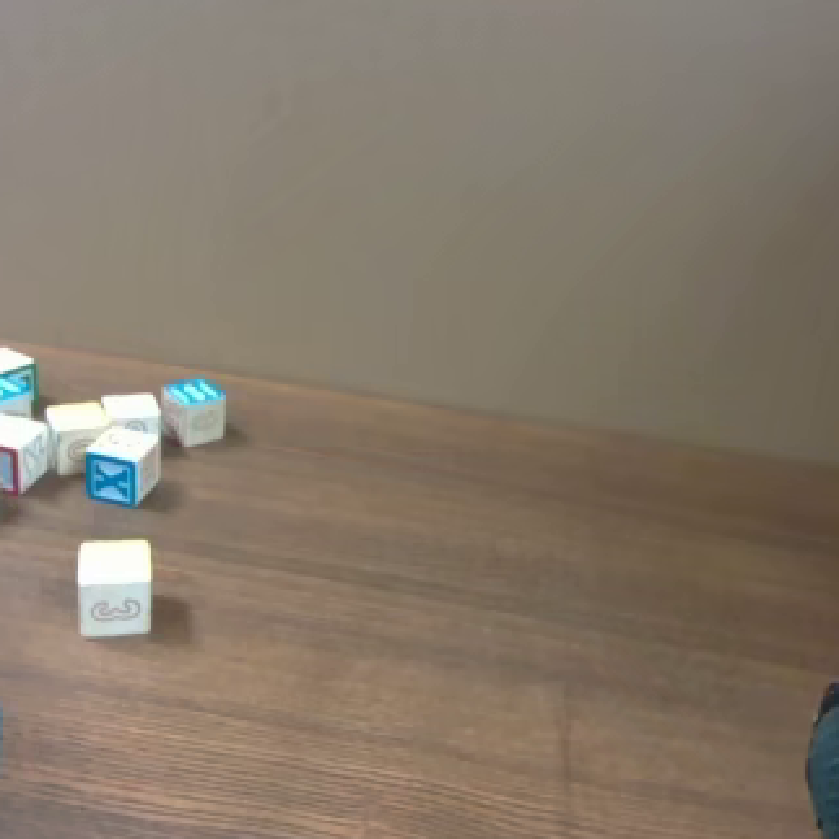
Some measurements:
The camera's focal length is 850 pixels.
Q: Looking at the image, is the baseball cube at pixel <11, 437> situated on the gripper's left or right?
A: For the baseball cube at pixel <11, 437>, it's left.
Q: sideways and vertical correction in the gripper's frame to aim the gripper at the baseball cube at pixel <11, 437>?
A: Go 213 mm to the left and 128 mm down.
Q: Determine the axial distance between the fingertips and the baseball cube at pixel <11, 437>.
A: 331 mm in the pointing direction.
